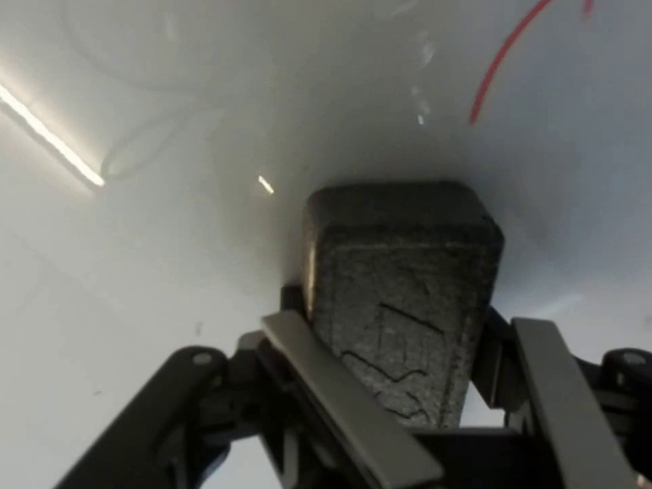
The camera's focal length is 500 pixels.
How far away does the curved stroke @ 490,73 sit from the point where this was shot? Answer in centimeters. 13.8 cm
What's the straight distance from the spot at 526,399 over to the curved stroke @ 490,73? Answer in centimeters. 8.4 cm
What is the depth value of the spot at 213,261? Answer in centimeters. 16.1 cm
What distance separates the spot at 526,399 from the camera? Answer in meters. 0.112 m
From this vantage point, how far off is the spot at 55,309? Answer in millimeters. 166 mm
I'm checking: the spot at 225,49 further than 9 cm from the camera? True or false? true
